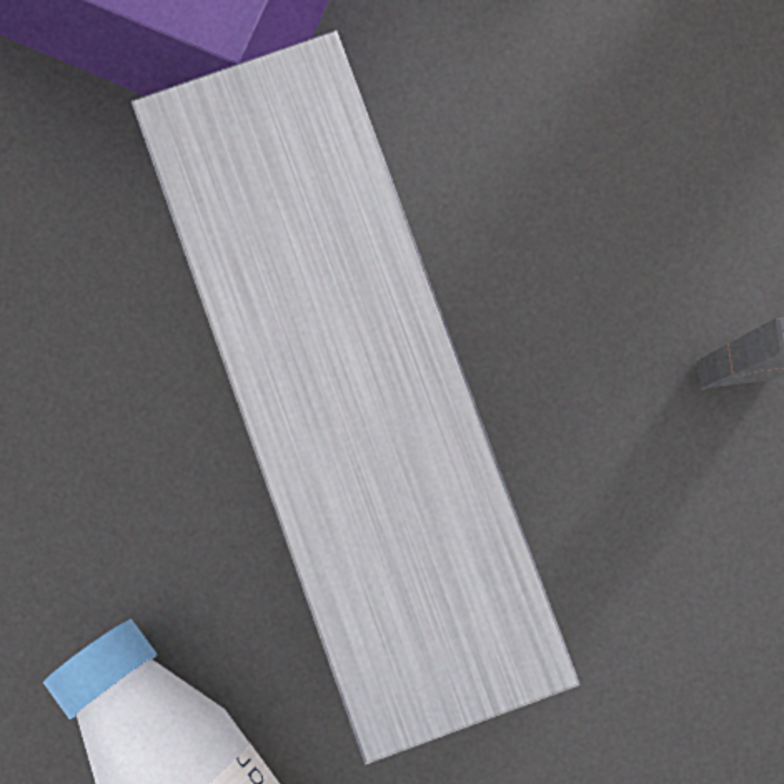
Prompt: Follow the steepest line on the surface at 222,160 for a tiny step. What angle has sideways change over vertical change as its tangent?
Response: About 90 deg.

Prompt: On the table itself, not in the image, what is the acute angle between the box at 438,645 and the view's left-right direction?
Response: About 70 deg.

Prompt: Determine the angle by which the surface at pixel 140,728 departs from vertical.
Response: About 67 deg.

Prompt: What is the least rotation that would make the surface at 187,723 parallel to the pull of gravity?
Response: About 40 deg.

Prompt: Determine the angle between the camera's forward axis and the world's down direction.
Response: About 8 deg.

